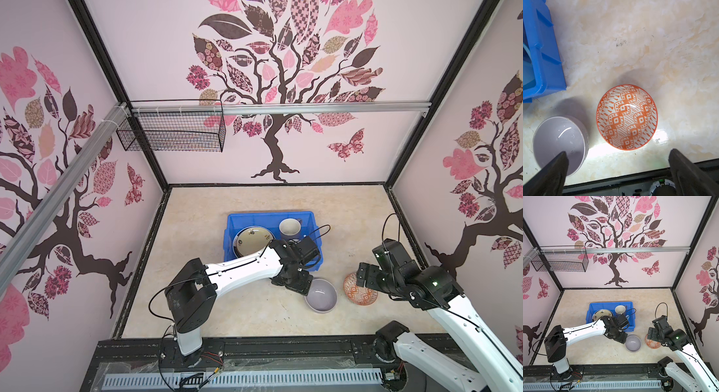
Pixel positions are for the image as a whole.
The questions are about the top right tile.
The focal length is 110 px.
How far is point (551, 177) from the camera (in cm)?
7.3
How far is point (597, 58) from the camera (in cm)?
27.9
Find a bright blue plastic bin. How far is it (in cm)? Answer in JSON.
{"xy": [541, 50], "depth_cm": 21.1}
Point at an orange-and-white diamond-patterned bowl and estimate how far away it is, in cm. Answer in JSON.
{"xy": [626, 116], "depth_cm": 25.6}
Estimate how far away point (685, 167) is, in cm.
7.4
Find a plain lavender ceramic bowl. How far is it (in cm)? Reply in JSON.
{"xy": [558, 135], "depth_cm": 28.3}
